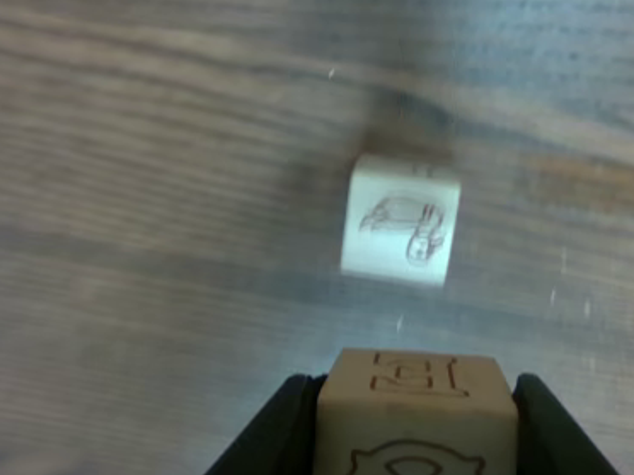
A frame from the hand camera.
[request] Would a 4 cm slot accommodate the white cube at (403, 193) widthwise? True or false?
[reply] true
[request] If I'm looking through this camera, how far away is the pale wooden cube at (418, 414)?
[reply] It's about 7.8 cm away.
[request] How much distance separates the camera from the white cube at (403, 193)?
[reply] It's roughly 15.3 cm from the lens.
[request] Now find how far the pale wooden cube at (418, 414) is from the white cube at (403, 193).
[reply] Best guess: 8.2 cm.
